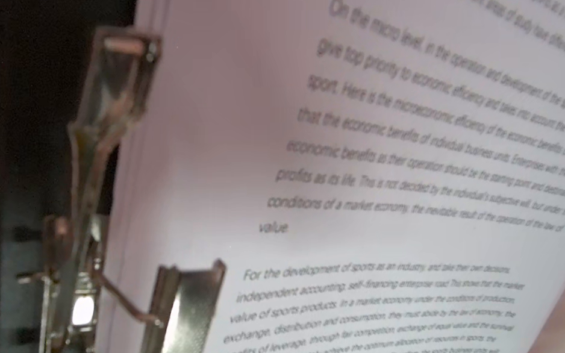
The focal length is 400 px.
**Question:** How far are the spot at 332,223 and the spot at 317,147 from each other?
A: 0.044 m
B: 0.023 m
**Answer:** B

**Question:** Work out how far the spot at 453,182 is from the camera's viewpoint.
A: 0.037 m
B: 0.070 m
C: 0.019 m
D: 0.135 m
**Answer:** D

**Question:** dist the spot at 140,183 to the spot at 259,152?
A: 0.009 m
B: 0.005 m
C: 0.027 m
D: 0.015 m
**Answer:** C

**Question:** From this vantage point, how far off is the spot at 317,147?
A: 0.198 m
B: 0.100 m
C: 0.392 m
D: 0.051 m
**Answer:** B

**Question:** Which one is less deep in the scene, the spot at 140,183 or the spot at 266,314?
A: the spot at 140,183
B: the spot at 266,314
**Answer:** A

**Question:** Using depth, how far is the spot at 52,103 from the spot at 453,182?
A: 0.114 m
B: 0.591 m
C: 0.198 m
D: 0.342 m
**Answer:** A

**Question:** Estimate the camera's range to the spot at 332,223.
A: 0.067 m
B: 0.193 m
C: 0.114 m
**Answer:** C

